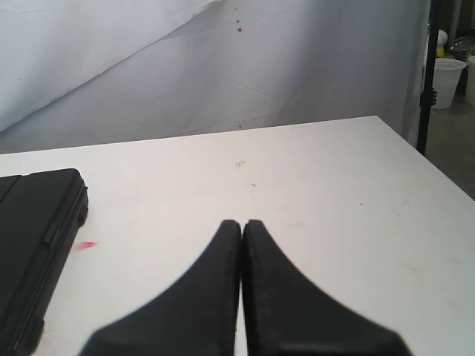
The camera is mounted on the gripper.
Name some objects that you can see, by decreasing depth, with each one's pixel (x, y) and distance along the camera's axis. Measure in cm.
white plastic bucket: [470, 95], 301.5 cm
white plastic bucket: [447, 76], 284.0 cm
black metal pole: [427, 96], 99.3 cm
black plastic case: [41, 214], 40.6 cm

